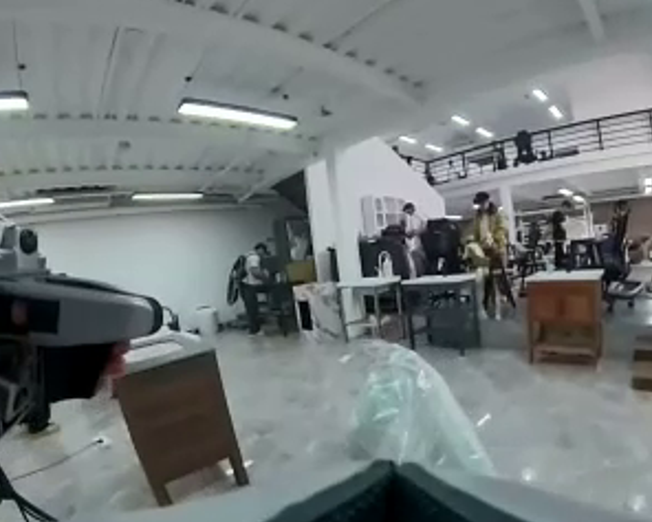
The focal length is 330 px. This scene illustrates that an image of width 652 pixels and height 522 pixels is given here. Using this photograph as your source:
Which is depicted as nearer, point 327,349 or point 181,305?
point 327,349

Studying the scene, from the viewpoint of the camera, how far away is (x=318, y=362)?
3606 millimetres

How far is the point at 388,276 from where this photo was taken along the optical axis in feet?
13.733

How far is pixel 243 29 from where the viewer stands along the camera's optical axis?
2215 millimetres

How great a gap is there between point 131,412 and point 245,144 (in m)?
3.657

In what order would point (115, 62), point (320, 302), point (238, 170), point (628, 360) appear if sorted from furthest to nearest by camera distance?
point (238, 170)
point (320, 302)
point (115, 62)
point (628, 360)

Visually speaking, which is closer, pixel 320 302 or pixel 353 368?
pixel 353 368

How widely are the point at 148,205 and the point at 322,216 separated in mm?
3134

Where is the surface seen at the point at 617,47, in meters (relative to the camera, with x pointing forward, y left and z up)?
(1.880, -2.281, 1.878)

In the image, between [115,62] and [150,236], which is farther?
[150,236]

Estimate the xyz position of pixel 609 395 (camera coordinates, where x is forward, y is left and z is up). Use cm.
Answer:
(162.3, -188.2, -88.7)

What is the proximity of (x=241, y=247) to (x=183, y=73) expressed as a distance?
3.831 metres

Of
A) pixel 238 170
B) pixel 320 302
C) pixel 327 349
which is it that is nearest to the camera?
pixel 327 349

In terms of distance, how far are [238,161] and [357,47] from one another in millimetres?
3033

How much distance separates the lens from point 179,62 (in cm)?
266.3

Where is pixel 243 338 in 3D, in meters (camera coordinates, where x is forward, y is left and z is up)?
(5.544, 1.413, -1.272)

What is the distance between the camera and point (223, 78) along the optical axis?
302.4cm

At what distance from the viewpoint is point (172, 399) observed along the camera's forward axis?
1.419 meters

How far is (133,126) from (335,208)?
2.752 metres

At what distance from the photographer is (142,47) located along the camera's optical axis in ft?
7.709

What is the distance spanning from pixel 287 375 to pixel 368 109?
3237 millimetres

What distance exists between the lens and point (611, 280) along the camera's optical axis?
8.801 ft

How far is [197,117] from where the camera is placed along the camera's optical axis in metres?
3.768
